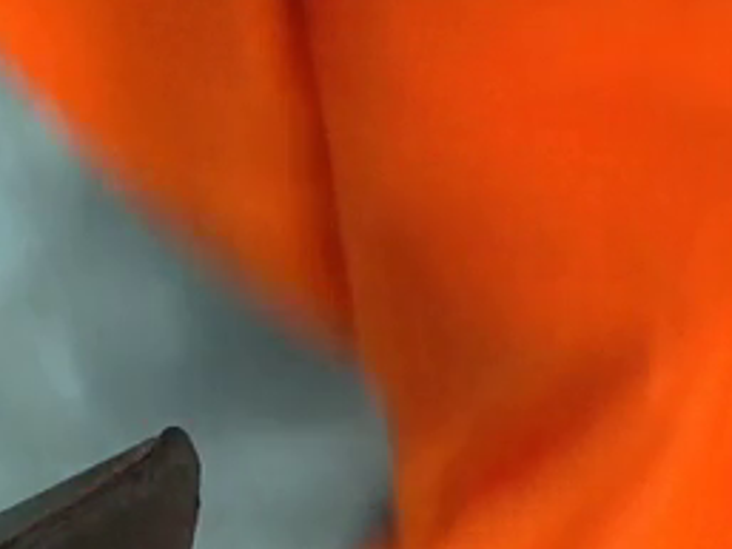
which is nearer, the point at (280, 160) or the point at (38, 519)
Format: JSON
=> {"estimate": "point at (38, 519)"}
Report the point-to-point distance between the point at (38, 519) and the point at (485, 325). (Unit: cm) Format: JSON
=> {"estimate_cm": 8.7}
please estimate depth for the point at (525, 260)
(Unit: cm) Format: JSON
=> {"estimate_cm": 18.0}
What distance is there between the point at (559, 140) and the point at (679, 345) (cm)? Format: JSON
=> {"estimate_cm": 4.6}
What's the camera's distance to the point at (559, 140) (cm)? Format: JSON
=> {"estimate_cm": 17.6}
